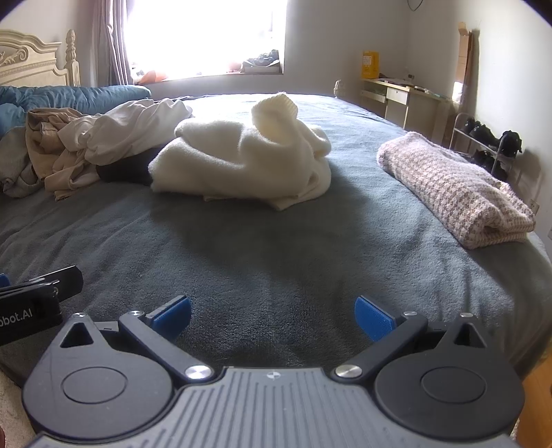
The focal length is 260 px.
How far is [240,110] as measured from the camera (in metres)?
0.932

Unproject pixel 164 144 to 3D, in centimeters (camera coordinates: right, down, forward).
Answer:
(-20.4, -17.0, 41.6)

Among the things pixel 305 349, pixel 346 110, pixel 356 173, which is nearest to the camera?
pixel 305 349

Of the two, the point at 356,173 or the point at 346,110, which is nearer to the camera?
the point at 356,173

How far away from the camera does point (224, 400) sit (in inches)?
1.96

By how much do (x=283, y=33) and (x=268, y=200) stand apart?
2228 mm

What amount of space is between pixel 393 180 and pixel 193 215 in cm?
31.5

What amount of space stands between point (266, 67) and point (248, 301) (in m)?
2.345

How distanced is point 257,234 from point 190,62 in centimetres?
277.5

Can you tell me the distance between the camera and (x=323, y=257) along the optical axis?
0.233 meters

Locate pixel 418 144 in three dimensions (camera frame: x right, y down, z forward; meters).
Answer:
(0.258, -0.169, 0.393)

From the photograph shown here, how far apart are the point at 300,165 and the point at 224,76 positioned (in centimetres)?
212.5

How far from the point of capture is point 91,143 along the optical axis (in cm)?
35.2

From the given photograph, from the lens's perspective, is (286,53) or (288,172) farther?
(286,53)

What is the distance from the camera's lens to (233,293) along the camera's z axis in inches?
7.73

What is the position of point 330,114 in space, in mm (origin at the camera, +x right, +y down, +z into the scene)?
(213, -483, 916)

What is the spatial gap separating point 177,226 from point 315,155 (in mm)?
184

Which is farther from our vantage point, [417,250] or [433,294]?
[417,250]

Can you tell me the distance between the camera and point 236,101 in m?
1.146

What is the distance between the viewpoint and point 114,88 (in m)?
1.076

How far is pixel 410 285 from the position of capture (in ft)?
0.682

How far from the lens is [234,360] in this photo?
15.3cm

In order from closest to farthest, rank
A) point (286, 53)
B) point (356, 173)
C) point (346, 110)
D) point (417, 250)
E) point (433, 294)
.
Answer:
point (433, 294)
point (417, 250)
point (356, 173)
point (346, 110)
point (286, 53)
